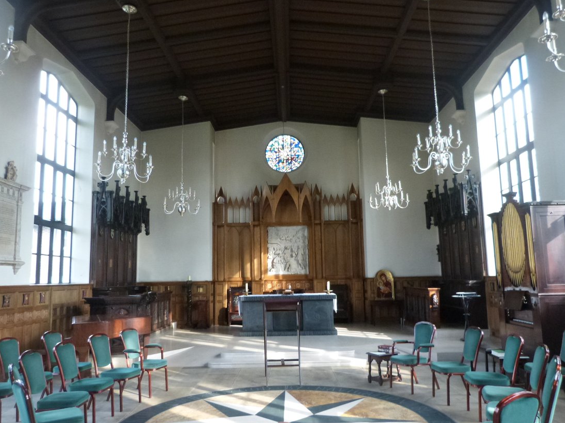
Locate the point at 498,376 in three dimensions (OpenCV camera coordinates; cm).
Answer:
(215, 165, 461)

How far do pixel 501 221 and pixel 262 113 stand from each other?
8205 mm

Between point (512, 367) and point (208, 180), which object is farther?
point (208, 180)

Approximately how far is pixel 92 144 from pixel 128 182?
2503mm

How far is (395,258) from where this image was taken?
504 inches

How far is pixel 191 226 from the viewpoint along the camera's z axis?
13028 millimetres

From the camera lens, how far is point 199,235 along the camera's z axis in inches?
510

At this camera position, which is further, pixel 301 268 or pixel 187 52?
pixel 301 268

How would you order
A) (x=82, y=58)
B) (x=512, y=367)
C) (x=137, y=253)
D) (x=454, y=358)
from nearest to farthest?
1. (x=512, y=367)
2. (x=454, y=358)
3. (x=82, y=58)
4. (x=137, y=253)

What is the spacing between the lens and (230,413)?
4897 millimetres

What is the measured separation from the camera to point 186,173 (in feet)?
43.5

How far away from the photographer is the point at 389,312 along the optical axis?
12832mm

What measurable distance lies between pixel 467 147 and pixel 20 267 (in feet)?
22.9

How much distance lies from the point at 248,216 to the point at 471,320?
21.6 ft

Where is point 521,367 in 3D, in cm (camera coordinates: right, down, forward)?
(306, 201, 592)

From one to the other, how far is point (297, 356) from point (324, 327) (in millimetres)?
2691

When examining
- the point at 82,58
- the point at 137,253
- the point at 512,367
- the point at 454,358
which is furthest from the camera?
the point at 137,253

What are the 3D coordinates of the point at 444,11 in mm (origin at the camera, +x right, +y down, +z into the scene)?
(2778, -3440, 7940)

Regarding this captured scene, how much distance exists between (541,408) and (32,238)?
766cm

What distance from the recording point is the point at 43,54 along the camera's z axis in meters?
8.01

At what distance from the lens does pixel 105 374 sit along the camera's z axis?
5.05 m

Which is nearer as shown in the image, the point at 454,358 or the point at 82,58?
the point at 454,358

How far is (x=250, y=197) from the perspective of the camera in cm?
1362
